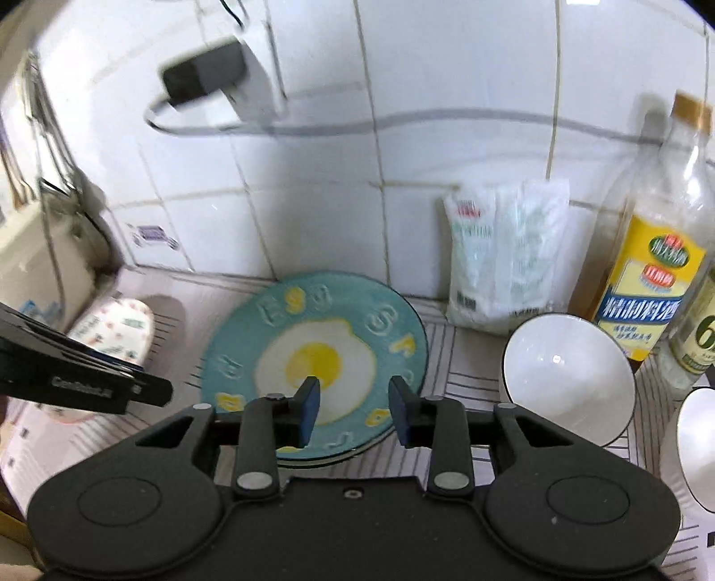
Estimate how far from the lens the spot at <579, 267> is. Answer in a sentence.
Looking through the camera, the spot at <579, 267> is about 28.1 centimeters away.
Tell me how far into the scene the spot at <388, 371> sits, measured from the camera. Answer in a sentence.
Measured from the camera, the spot at <388, 371> is 27.7 centimeters away.
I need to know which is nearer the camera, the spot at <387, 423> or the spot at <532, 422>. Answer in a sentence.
Depth-wise, of the spot at <387, 423> and the spot at <532, 422>, the nearer is the spot at <532, 422>.
